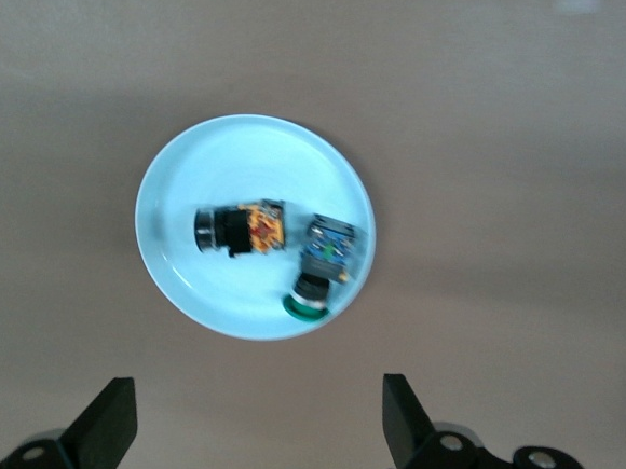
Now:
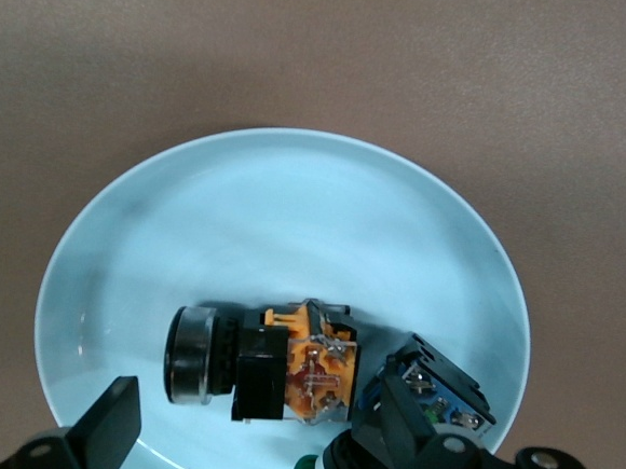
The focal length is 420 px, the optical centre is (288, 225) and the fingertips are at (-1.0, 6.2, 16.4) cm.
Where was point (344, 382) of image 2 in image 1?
[278, 231]
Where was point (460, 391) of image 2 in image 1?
[340, 231]
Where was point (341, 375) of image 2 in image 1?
[276, 227]
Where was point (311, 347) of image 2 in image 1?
[259, 215]
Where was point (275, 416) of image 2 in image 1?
[248, 250]
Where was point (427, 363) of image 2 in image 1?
[321, 224]
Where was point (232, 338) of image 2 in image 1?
[224, 217]
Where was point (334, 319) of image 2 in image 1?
[272, 204]
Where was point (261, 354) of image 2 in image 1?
[236, 221]
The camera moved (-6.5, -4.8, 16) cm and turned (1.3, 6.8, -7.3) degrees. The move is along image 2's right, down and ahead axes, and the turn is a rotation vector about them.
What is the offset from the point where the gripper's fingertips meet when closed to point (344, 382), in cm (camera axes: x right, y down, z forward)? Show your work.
Match in image 1: (278, 231)
Lens distortion: small
Without the rotation = (278, 231) rotated by (-1.3, -6.8, 7.3) degrees = (227, 236)
Parallax in y = 236 − 382 = -146 px
Pixels from centre = 236 − 225 = 11 px
Depth = (focal length × move down − pixels from centre × move ahead) ÷ parallax = (420 × (-4.8) − 11 × 16) ÷ (-146) = (-2016 − 176) ÷ (-146) = -2192 ÷ (-146) = 15.0 cm
Right of the camera = (x − centre x) × depth ÷ focal length = (344 − 288) × 15.0 ÷ 420 = 2.0 cm
Down from the camera = (y − centre y) × depth ÷ focal length = (382 − 225) × 15.0 ÷ 420 = 5.6 cm
Offset = (right, down, depth) − fingertips = (2.0, 5.6, 15.0) − (-1.0, 6.2, 16.4) = (3.0, -0.6, -1.4) cm
If I closed now, would that point be between the fingertips? maybe
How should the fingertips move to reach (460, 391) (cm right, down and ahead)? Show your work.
Match in image 1: (340, 231)
Lens distortion: small
Without the rotation = (340, 231) rotated by (-1.3, -6.8, 7.3) degrees = (288, 244)
Parallax in x = 288 − 460 = -172 px
Pixels from centre = 288 − 288 = 0 px
Depth = (focal length × move right − pixels from centre × move ahead) ÷ parallax = (420 × (-6.5) − 0 × 16) ÷ (-172) = (-2730 − 0) ÷ (-172) = -2730 ÷ (-172) = 15.9 cm
Right of the camera = (x − centre x) × depth ÷ focal length = (460 − 288) × 15.9 ÷ 420 = 6.5 cm
Down from the camera = (y − centre y) × depth ÷ focal length = (391 − 225) × 15.9 ÷ 420 = 6.3 cm
Offset = (right, down, depth) − fingertips = (6.5, 6.3, 15.9) − (-1.0, 6.2, 16.4) = (7.5, 0.1, -0.5) cm
If I closed now, would that point be between the fingertips? no
